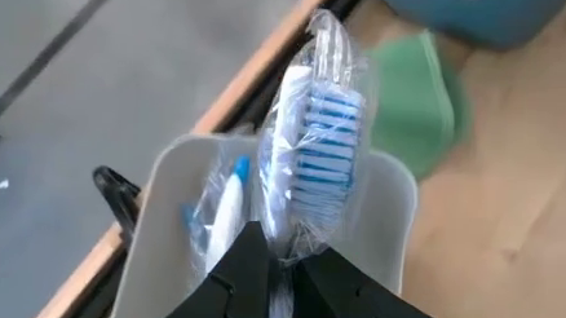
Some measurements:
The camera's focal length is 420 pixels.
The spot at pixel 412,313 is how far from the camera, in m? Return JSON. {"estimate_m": 0.064}
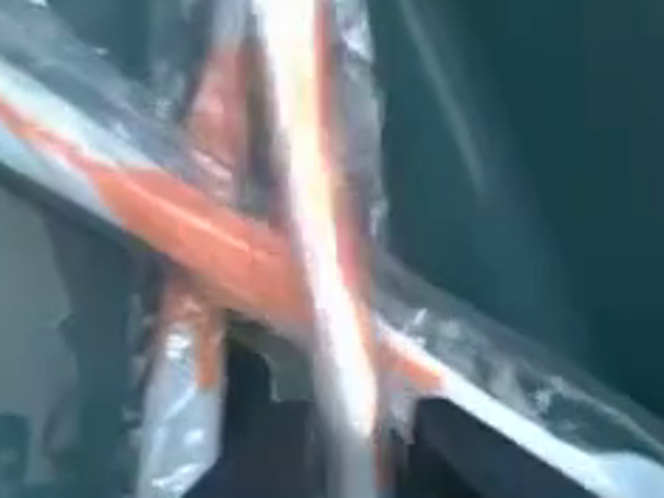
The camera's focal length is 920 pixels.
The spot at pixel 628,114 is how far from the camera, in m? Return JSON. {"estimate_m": 0.140}
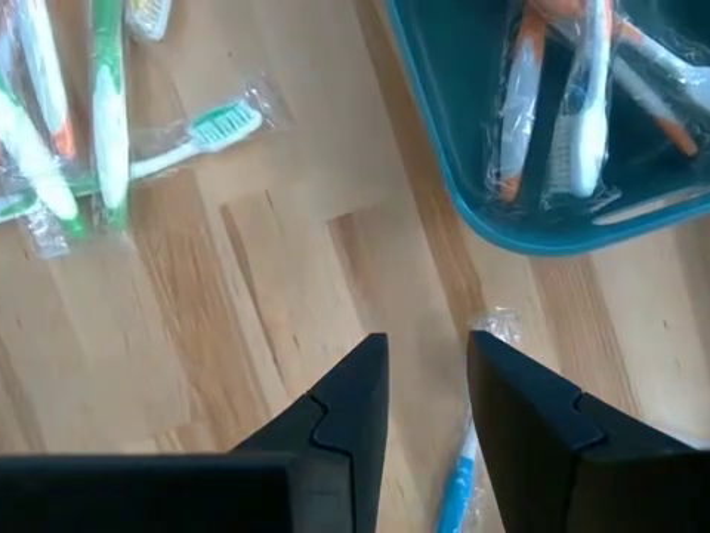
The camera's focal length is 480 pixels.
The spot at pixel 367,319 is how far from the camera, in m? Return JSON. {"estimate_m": 0.233}
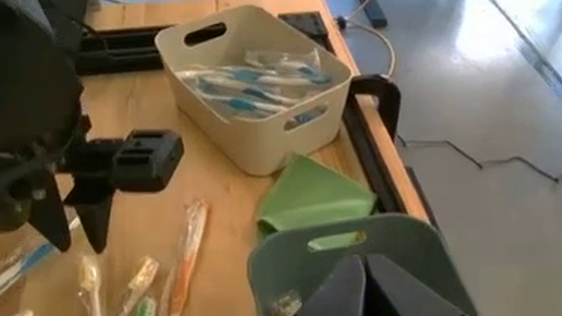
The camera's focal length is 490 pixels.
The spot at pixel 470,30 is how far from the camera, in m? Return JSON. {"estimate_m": 2.383}
